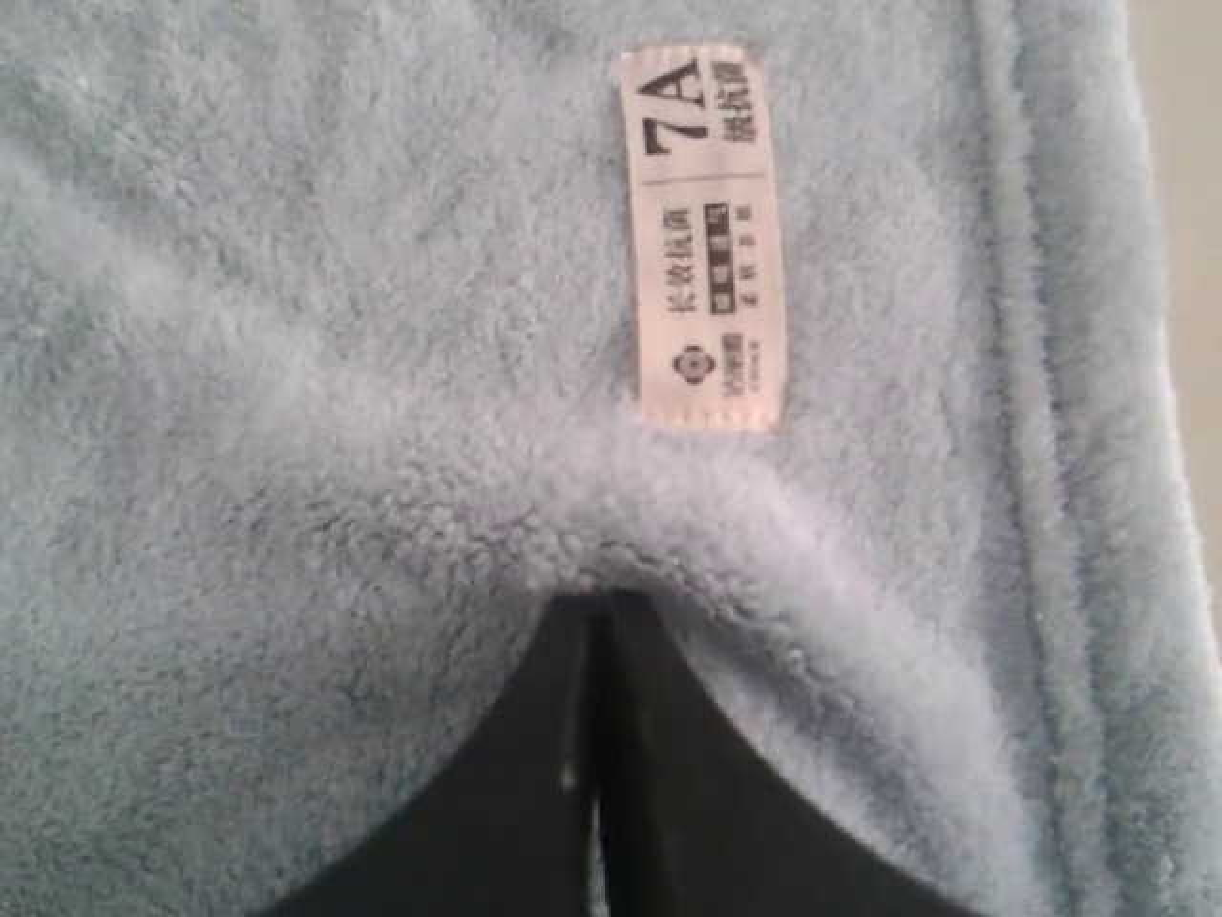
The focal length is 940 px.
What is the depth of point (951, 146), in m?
0.126
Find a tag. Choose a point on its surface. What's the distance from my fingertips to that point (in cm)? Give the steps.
Where the fingertips would meet: at (603, 667), depth ≈ 12.0 cm
Tag: at (701, 234), depth ≈ 11.9 cm
Ahead = object depth − fingertip depth = 11.9 − 12.0 = -0.1 cm
Right of the fingertips ≈ 1.2 cm
Down from the fingertips ≈ -5.5 cm
Total distance = √(ahead² + right² + down²) = √((-0.1)² + 1.2² + (-5.5)²) = 5.6 cm
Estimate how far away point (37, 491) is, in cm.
11.2
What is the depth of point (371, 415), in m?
0.113
